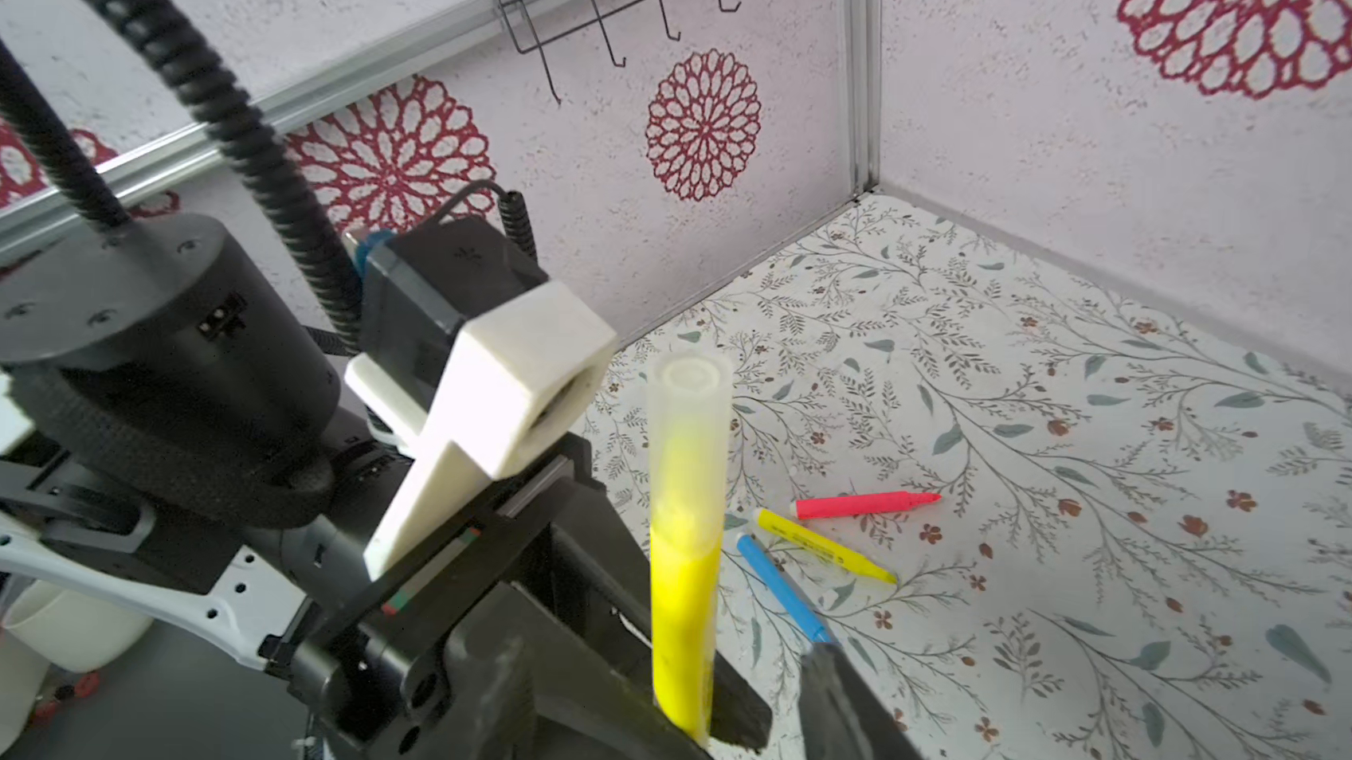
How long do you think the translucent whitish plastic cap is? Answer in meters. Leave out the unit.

0.034

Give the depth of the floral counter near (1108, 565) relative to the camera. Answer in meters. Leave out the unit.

0.386

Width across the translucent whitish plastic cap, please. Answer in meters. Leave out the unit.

0.014

